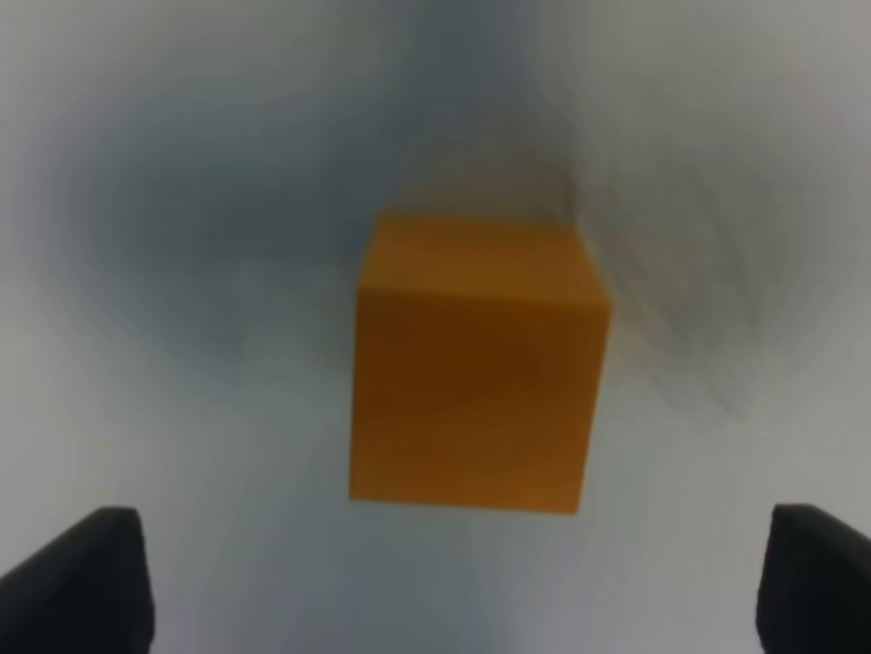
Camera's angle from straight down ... 23 degrees
